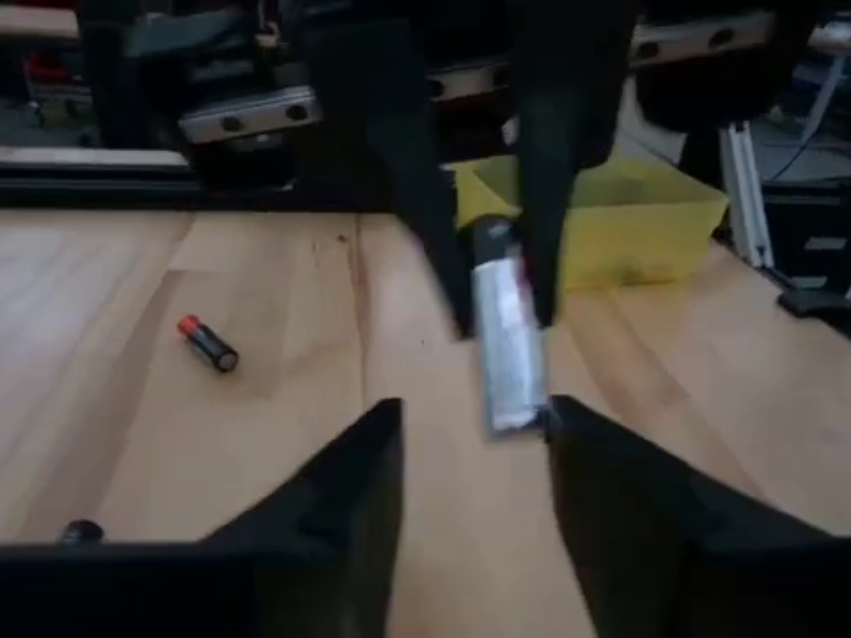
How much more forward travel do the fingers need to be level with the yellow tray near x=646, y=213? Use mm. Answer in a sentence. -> The yellow tray near x=646, y=213 lies ahead of the gripper tips, along the gripper axis, by 316 mm.
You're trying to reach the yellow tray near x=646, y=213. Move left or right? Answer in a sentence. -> The lateral correction needed for the yellow tray near x=646, y=213 is to the right.
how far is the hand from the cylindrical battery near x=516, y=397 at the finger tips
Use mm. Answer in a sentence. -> Right now, the cylindrical battery near x=516, y=397 is 9 mm from the gripper tips.
